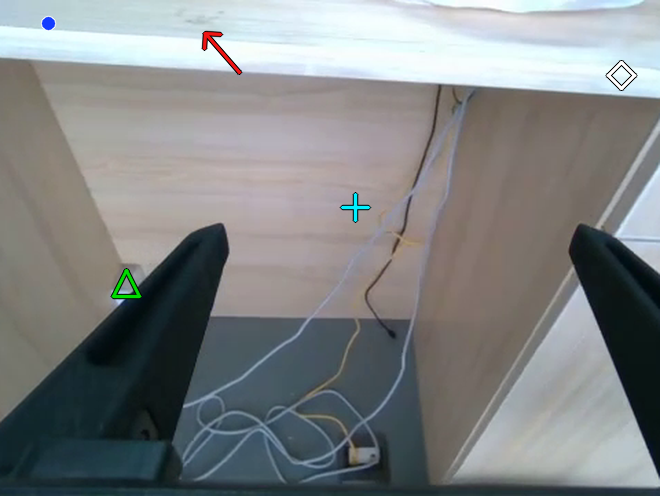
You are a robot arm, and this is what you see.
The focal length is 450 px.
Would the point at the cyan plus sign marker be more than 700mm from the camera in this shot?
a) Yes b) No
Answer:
a
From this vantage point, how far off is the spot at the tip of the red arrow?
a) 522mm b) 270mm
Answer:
b
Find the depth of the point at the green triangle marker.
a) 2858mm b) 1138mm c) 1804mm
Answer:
b
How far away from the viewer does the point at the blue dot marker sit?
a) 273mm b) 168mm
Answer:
a
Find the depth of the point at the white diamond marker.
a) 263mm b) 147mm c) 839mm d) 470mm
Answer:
a
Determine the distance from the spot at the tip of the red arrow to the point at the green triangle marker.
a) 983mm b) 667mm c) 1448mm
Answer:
a
